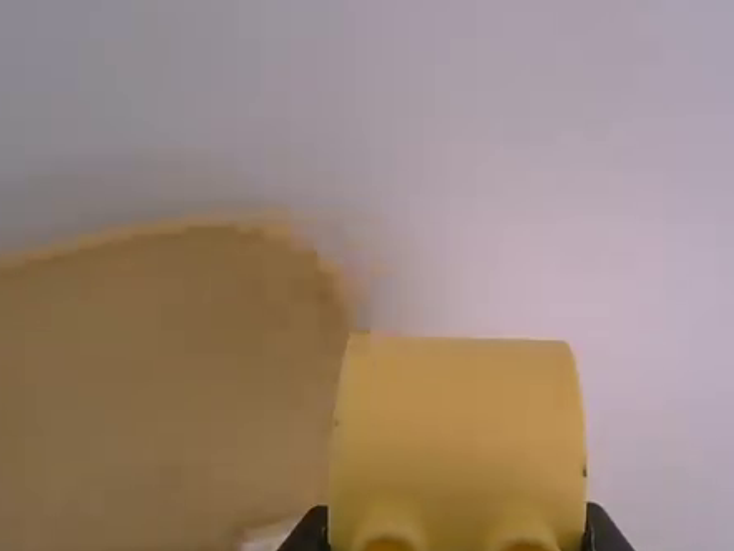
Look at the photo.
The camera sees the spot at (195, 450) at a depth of 169 millimeters.
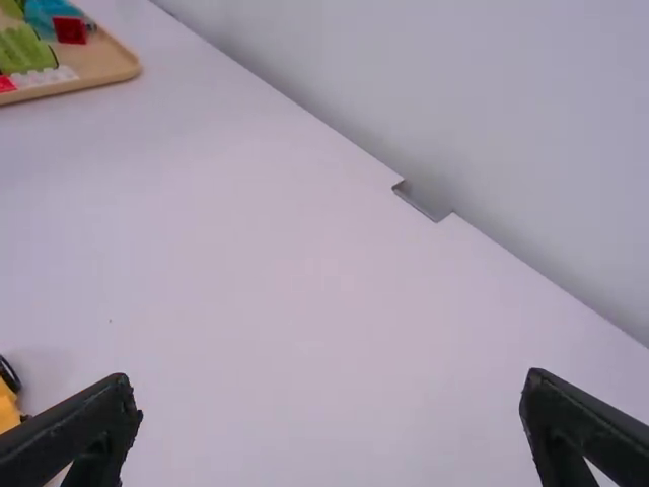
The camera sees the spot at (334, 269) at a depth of 344 millimeters.
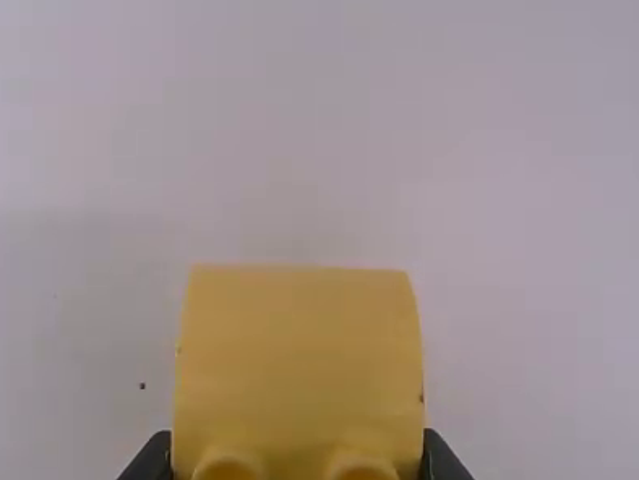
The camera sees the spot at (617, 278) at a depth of 153 millimeters.
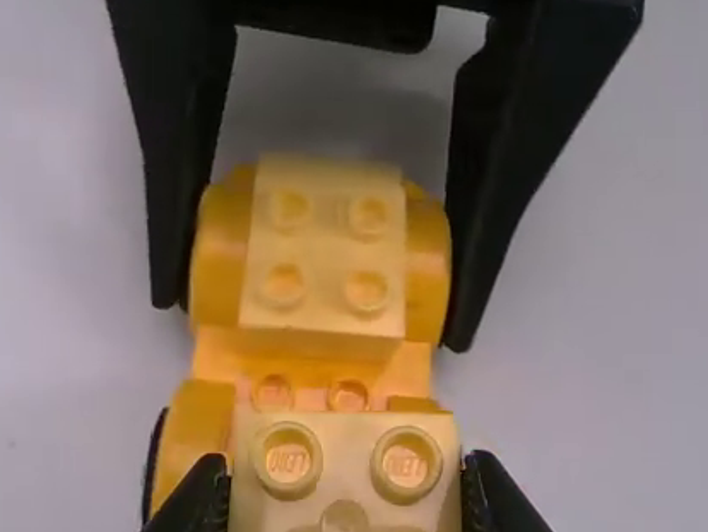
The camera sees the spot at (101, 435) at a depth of 153 millimeters.
